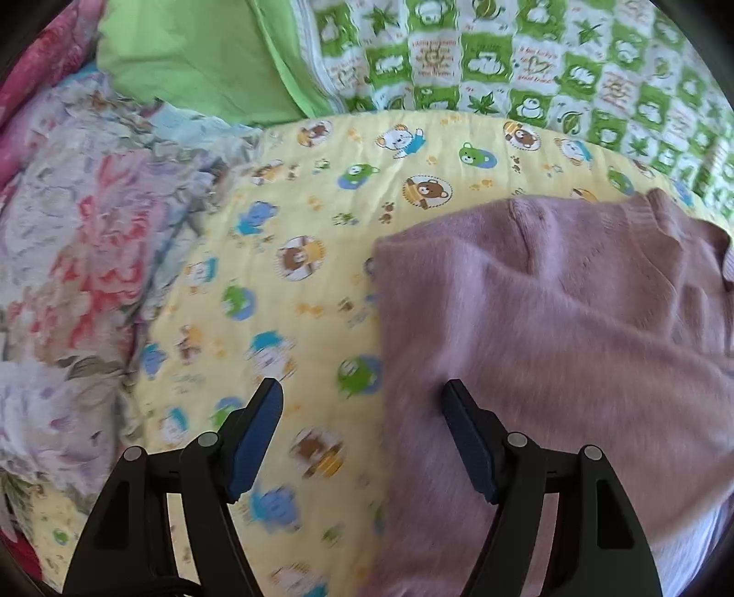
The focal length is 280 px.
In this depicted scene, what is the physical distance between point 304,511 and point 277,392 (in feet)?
0.310

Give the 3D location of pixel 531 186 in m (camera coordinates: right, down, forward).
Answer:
(0.118, -0.086, 0.160)

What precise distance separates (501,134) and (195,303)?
0.920 ft

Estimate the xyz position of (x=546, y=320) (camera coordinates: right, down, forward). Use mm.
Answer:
(83, 5, 110)

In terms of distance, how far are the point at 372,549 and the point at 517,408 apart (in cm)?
11.6

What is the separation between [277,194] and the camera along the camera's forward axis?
0.685 feet

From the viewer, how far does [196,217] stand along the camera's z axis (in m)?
0.226

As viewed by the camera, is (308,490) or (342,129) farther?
(342,129)

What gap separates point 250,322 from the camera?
18.3 centimetres

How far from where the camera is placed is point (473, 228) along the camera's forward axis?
0.139m

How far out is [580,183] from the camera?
15.1cm

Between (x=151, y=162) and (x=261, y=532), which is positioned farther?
(x=151, y=162)

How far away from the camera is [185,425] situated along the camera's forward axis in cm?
17.2

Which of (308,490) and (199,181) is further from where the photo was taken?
(199,181)

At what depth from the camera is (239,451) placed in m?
0.069

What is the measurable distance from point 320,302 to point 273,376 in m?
0.056

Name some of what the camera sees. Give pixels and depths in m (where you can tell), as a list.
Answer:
- crumpled floral cloth (83, 257)
- plain green pillow (197, 60)
- yellow bear-print blanket (298, 230): 0.190 m
- small mauve knitted sweater (551, 322): 0.109 m
- green checked quilt (528, 60)

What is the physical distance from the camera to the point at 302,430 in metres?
0.156
